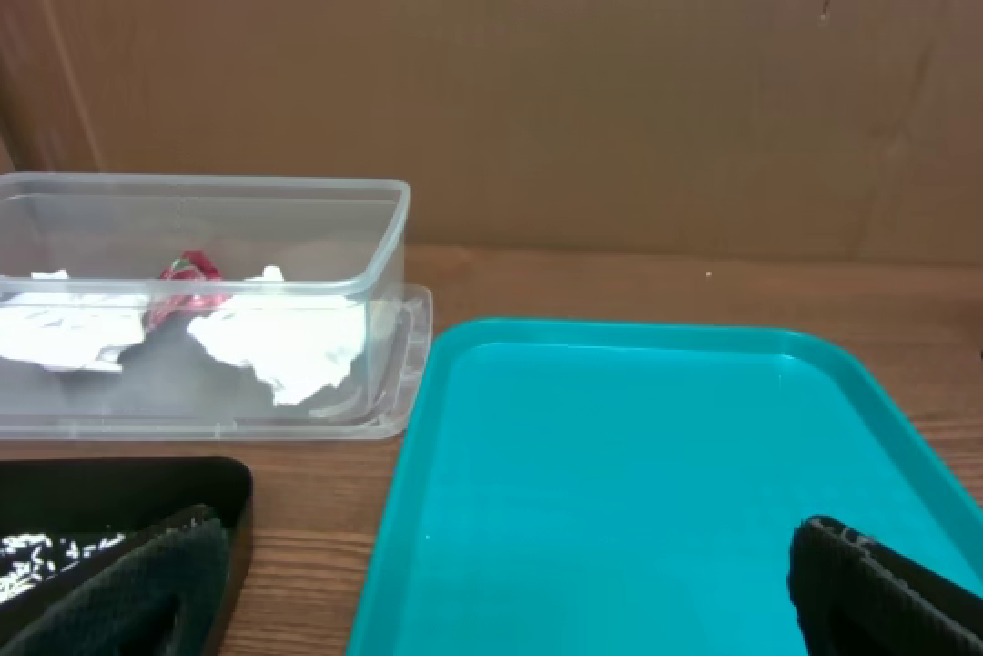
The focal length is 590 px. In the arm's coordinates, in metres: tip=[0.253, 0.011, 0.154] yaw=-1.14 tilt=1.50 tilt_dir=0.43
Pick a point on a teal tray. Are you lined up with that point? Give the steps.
Teal tray: pixel (628, 449)
Going straight down, the gripper lands: below the picture
Offset right in the picture ≈ 0.077 m
Offset up in the picture ≈ 0.209 m
Picture right, in the arm's axes = (cos(yaw), sin(yaw)) = (cos(-1.14), sin(-1.14)) = (0.418, -0.909)
Picture up, in the arm's axes = (-sin(yaw), cos(yaw)) = (0.909, 0.418)
Move = offset right × picture right + offset up × picture up = 0.077 × (0.418, -0.909) + 0.209 × (0.909, 0.418) = (0.222, 0.017) m
Target = tip + move = (0.253, 0.011) + (0.222, 0.017) = (0.475, 0.028) m
Length of the move = √(0.222² + 0.017²) = 0.223 m
Lined up (within 0.02 m)? 0.223 ≥ 0.02, so no
